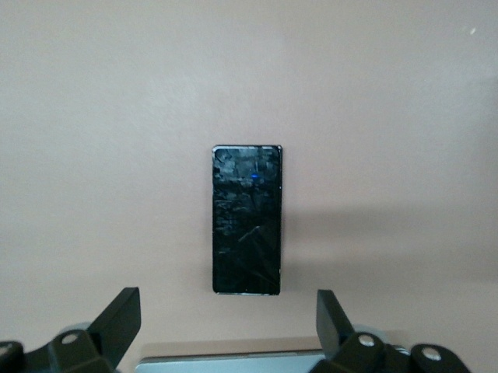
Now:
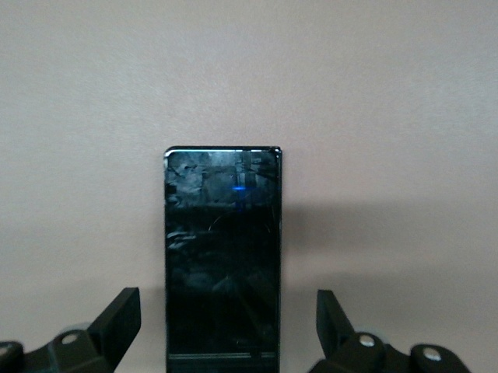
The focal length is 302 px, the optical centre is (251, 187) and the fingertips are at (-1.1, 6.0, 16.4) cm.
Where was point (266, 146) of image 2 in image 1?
[273, 145]
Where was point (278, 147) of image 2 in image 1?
[280, 145]
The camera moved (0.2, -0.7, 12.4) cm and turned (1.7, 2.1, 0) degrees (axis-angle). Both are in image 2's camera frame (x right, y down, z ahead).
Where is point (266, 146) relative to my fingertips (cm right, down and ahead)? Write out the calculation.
In image 1: (273, 145)
Lens distortion: small
With the camera's turn undone = (273, 145) rotated by (-1.7, -2.1, 0) degrees = (262, 154)
Disparity in y = 154 − 146 = 8 px, too small to triangulate
Depth by eye ≈ 18.2 cm
Right of the camera = (x − centre x) × depth / focal length = (266 − 251) × 18.2 / 302 = 0.9 cm
Down from the camera = (y − centre y) × depth / focal length = (146 − 187) × 18.2 / 302 = -2.5 cm
Offset = (right, down, depth) − fingertips = (0.9, -2.5, 18.2) − (-1.1, 6.0, 16.4) = (2.0, -8.5, 1.8) cm
If I closed now, would that point be between the fingertips? no
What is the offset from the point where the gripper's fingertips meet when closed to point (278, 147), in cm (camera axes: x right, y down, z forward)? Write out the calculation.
In image 1: (280, 145)
Lens distortion: small
With the camera's turn undone = (280, 145) rotated by (-1.7, -2.1, 0) degrees = (269, 154)
Disparity in x = 269 − 278 = -9 px, too small to triangulate
Depth by eye ≈ 18.2 cm
Right of the camera = (x − centre x) × depth / focal length = (278 − 251) × 18.2 / 302 = 1.6 cm
Down from the camera = (y − centre y) × depth / focal length = (147 − 187) × 18.2 / 302 = -2.4 cm
Offset = (right, down, depth) − fingertips = (1.6, -2.4, 18.2) − (-1.1, 6.0, 16.4) = (2.7, -8.4, 1.8) cm
If I closed now, would that point be between the fingertips? no
